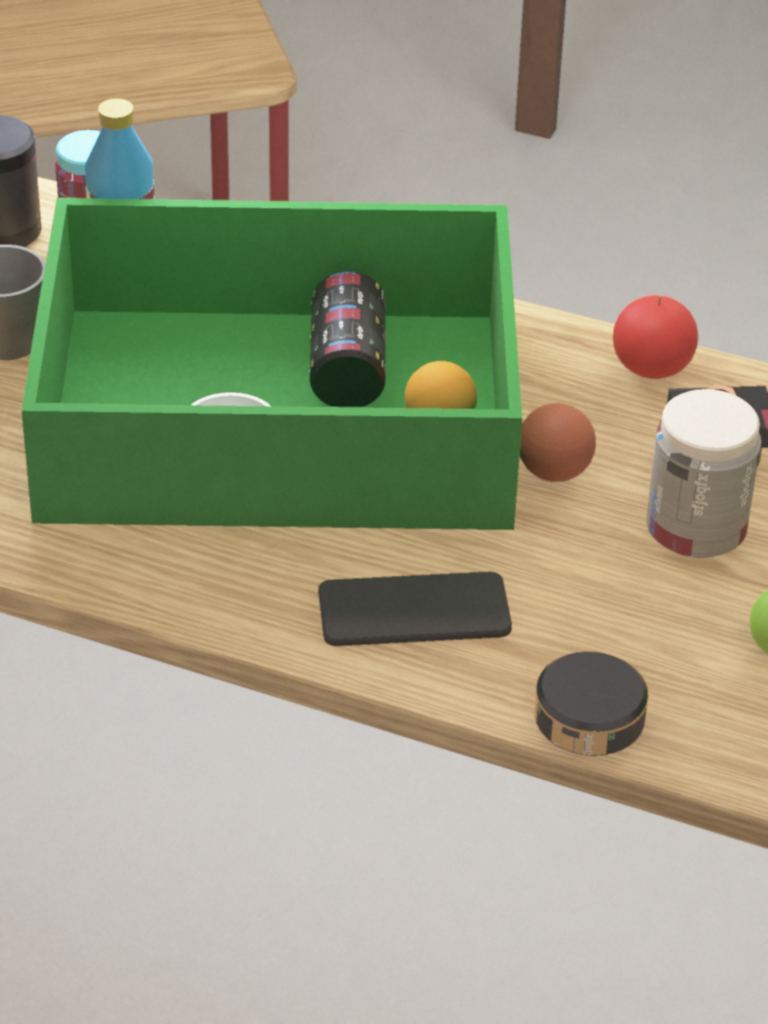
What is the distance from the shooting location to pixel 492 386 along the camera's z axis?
2262mm

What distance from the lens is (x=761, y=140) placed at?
424.8 cm

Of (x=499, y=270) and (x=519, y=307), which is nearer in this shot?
(x=499, y=270)

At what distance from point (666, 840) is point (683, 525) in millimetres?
1078

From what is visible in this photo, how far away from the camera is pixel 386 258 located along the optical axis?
229.4 centimetres

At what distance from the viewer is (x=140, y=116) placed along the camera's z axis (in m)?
3.44

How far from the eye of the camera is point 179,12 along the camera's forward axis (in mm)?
3621

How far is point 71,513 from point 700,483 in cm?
51.6

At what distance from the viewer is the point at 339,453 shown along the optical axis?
6.780 ft

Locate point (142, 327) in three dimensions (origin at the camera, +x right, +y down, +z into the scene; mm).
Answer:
(-219, -167, 2315)

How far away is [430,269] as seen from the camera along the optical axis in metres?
2.30

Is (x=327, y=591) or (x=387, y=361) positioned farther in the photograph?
(x=387, y=361)

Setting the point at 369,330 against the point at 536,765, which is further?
the point at 369,330

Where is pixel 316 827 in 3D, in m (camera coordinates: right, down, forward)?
(-0.081, 0.380, 3.081)

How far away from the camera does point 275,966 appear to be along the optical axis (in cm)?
292.0

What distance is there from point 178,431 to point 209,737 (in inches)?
46.91

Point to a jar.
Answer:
[703, 473]

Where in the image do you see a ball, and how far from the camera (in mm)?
(557, 442), 2124 mm

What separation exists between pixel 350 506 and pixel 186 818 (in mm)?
1073
